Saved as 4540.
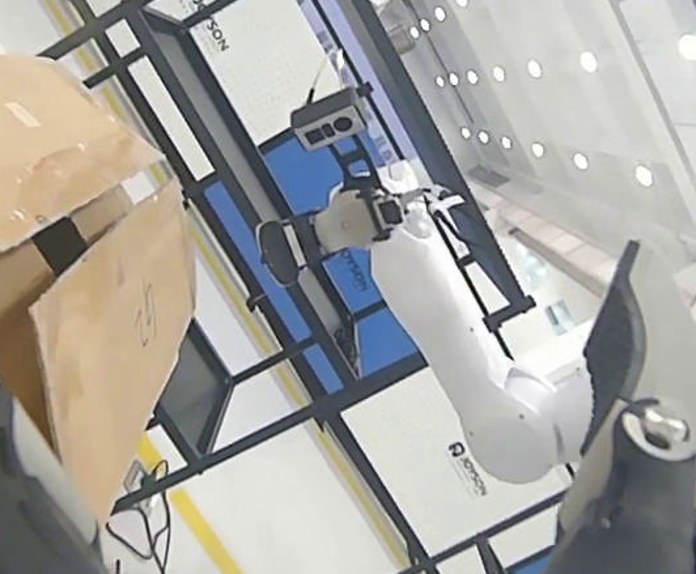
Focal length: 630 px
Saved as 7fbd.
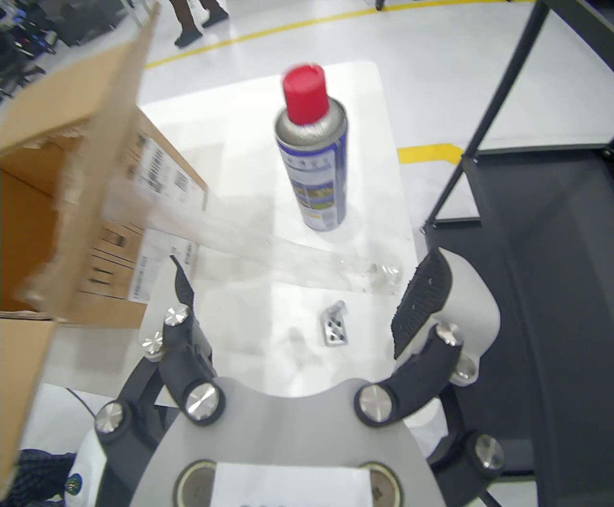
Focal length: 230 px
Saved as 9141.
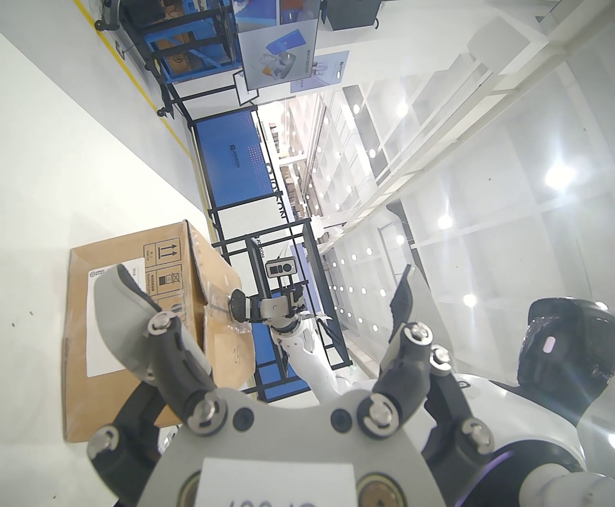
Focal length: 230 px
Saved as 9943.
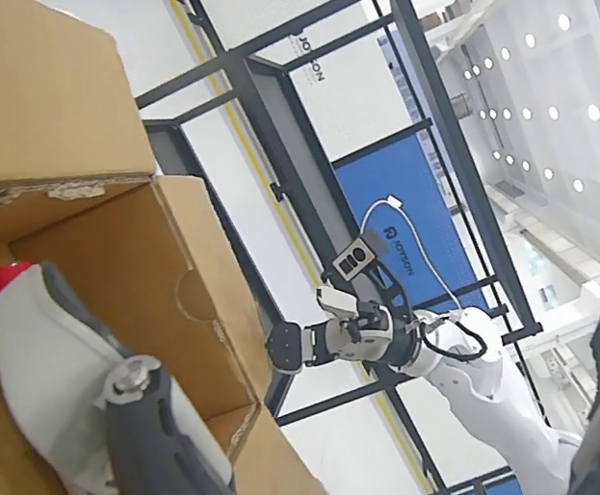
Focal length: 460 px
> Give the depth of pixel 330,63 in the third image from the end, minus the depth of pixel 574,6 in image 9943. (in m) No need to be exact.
-3.4 m.
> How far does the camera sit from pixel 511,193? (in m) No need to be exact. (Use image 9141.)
Approximately 3.7 m.
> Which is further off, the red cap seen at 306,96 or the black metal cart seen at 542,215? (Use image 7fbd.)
The black metal cart.
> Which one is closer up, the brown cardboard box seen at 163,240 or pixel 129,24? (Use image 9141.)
The brown cardboard box seen at 163,240.
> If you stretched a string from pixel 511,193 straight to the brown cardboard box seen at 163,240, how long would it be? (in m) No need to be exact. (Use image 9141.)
Approximately 5.2 m.
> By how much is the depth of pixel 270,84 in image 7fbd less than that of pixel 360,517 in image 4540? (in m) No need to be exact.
3.0 m.
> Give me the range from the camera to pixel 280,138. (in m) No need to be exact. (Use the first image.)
Approximately 3.2 m.
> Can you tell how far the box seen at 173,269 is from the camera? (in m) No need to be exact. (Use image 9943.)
Approximately 0.4 m.
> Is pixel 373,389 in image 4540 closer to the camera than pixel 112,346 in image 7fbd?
No.
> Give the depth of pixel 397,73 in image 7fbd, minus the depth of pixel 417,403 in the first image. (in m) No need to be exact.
-2.2 m.
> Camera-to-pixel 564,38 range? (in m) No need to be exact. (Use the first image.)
Approximately 5.8 m.
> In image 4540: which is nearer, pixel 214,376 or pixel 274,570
Pixel 214,376.
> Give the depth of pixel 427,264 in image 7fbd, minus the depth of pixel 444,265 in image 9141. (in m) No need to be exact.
-4.5 m.
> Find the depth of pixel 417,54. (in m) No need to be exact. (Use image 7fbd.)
Approximately 1.3 m.
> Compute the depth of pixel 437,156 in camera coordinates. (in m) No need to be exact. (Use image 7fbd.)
Approximately 1.0 m.
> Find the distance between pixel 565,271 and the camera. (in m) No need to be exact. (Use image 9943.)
Approximately 6.1 m.
